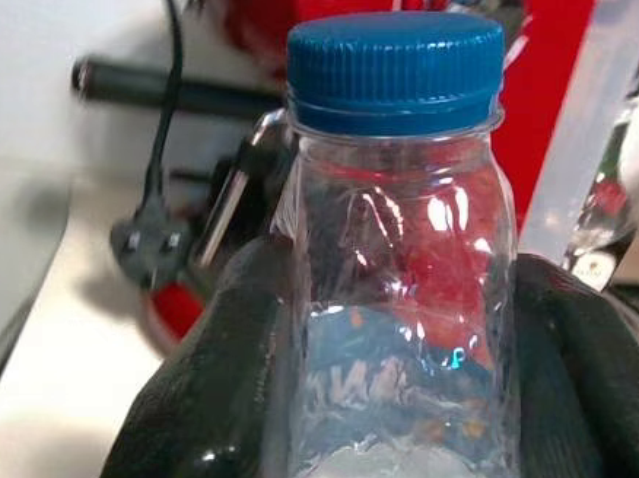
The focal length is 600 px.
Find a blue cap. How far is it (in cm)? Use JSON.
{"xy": [396, 73], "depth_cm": 7.1}
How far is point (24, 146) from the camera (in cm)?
44.2
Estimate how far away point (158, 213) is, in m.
0.33
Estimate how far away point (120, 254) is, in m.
0.33
